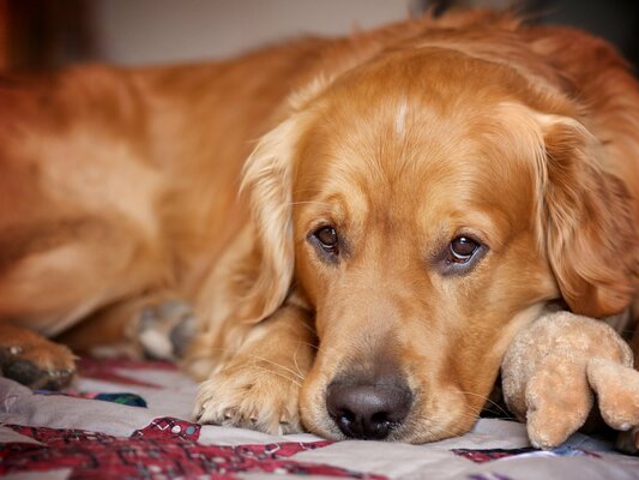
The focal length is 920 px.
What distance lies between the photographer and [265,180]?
10.7ft

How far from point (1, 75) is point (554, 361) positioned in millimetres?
3207

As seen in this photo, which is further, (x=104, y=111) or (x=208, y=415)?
(x=104, y=111)

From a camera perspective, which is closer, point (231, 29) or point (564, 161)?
point (564, 161)

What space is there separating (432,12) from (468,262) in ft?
5.29

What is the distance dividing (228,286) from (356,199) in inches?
42.1

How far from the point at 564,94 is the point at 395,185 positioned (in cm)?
81

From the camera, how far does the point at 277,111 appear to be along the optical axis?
11.7 feet

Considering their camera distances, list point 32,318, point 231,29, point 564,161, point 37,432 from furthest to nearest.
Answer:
point 231,29
point 32,318
point 564,161
point 37,432

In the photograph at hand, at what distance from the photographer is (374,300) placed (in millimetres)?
2496

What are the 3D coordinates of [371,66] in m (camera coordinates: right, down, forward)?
(0.17, -0.56, 2.99)

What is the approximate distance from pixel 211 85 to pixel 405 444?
2.59 metres

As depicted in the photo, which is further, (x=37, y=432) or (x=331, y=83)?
(x=331, y=83)

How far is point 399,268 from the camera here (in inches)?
100

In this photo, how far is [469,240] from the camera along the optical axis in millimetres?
2583

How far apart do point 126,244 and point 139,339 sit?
43 cm

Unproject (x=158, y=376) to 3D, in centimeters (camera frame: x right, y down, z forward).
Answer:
(-61, 52, 351)

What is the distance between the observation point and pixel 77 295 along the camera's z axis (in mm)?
3929

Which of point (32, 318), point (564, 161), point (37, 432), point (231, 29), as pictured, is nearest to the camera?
point (37, 432)

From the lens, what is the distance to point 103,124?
4294 mm

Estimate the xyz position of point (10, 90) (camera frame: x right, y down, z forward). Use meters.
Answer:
(-1.44, -0.69, 4.28)

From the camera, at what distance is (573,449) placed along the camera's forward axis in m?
2.31

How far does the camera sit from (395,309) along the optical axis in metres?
2.46
